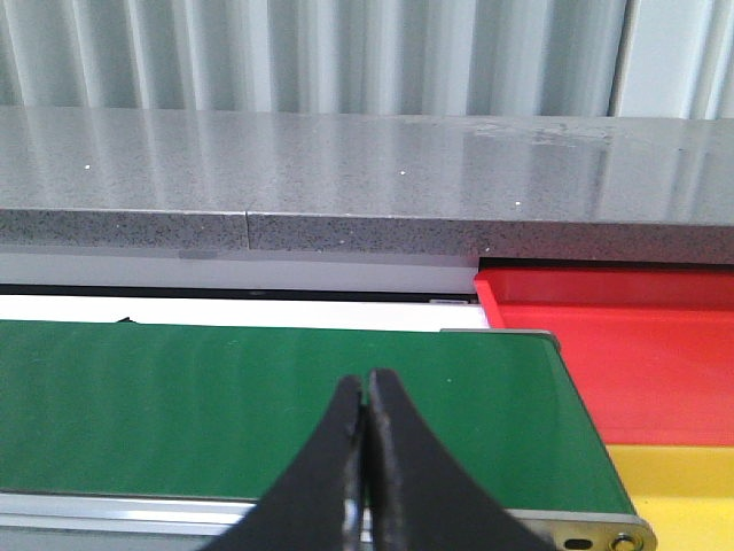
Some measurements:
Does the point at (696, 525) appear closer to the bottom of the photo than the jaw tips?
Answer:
yep
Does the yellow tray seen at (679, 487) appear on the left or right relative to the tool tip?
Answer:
right
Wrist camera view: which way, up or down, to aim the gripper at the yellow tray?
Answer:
down
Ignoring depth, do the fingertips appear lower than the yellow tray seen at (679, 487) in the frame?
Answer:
nope
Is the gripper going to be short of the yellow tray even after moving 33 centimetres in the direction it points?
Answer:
nope
